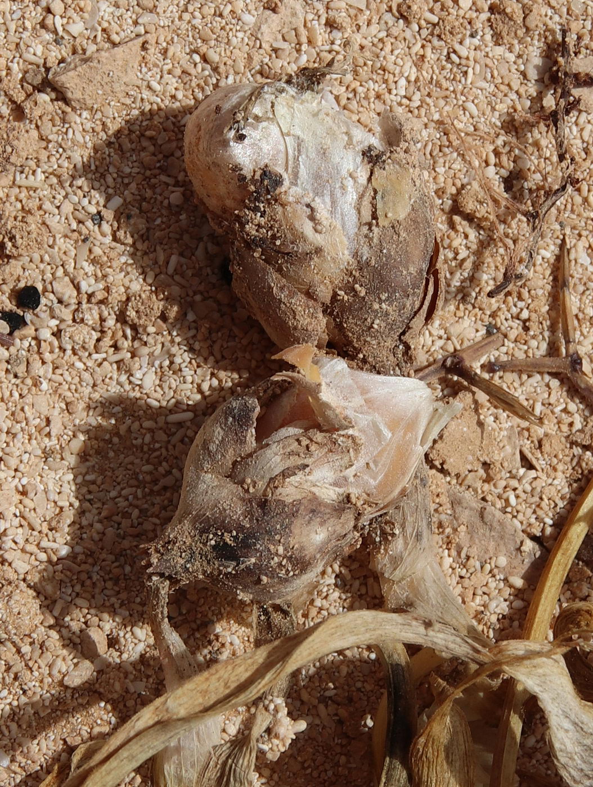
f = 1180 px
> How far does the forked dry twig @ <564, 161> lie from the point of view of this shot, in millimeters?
124 millimeters
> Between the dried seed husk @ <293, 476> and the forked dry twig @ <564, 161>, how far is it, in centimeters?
4.7 centimeters
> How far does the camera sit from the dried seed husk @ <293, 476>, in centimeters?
10.4 centimeters
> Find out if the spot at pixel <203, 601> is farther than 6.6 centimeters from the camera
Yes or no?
yes
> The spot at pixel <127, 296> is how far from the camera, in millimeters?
119 millimeters
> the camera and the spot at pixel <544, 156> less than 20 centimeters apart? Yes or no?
yes
